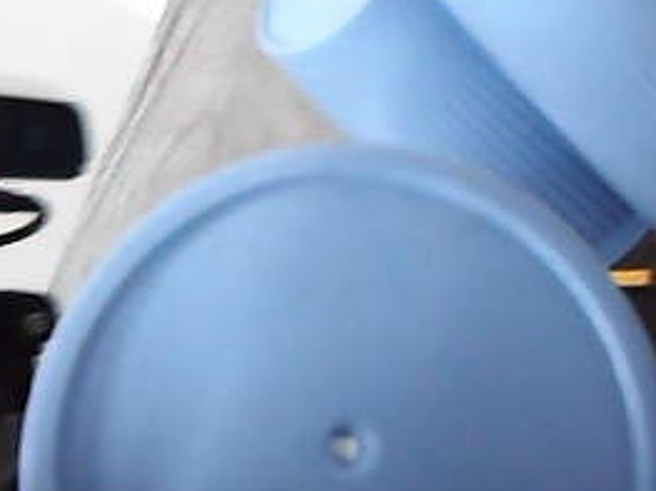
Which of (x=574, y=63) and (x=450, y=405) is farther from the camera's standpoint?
(x=574, y=63)

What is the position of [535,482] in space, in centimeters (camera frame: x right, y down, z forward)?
(1.7, 2.0, 9.6)

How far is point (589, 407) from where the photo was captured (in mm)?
96

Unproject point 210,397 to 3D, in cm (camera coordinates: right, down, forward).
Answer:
(-1.0, 1.3, 9.8)

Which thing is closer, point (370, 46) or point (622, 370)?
point (622, 370)

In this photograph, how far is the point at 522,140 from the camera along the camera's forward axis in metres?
0.287

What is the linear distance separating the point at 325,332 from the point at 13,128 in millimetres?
184

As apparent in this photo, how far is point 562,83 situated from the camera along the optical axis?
0.766 feet

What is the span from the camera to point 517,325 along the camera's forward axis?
0.097 meters

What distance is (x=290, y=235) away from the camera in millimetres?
100

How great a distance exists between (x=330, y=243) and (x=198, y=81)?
69.6 cm

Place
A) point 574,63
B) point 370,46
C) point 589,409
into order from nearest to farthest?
1. point 589,409
2. point 574,63
3. point 370,46

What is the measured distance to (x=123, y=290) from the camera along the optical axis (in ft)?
0.328

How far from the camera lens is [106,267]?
0.100 m

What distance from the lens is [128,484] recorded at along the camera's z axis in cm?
9.7

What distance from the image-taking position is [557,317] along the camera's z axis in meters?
0.097

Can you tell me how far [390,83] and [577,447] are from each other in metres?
0.191

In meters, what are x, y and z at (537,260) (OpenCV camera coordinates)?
(0.018, 0.001, 0.098)

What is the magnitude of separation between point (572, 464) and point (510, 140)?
199 millimetres

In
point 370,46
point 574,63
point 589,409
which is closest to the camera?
point 589,409

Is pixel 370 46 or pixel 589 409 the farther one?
pixel 370 46

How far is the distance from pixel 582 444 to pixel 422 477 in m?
0.014

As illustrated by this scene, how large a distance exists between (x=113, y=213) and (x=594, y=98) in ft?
2.023
